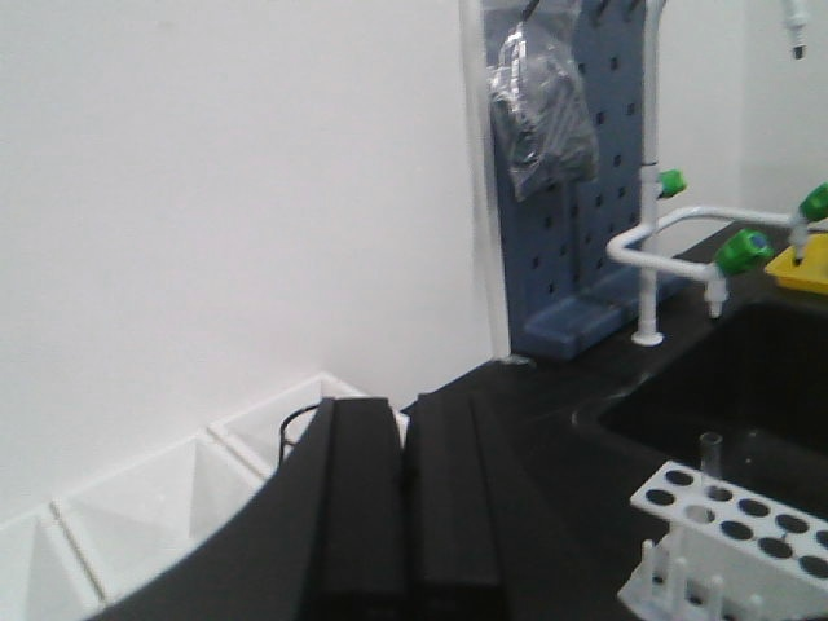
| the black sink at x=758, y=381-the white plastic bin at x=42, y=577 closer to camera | white plastic bin |
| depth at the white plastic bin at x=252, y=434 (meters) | 0.720 |
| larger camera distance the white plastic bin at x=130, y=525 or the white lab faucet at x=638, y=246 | white lab faucet |
